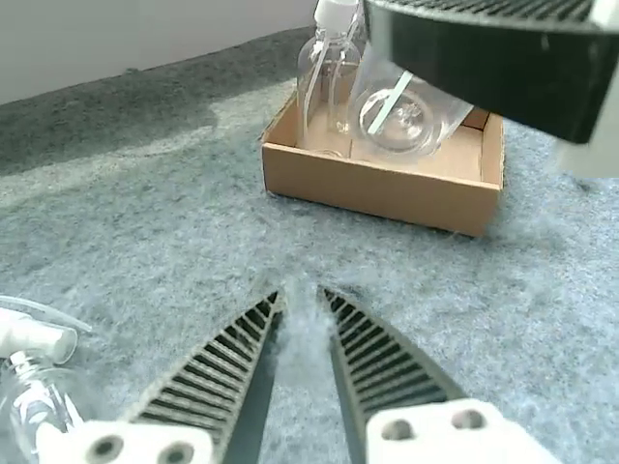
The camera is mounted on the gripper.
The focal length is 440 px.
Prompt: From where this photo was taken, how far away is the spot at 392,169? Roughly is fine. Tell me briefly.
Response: Around 268 mm.

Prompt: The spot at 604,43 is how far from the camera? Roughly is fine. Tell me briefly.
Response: Roughly 64 mm.

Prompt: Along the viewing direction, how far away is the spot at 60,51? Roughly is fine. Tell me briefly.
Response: Looks like 393 mm.

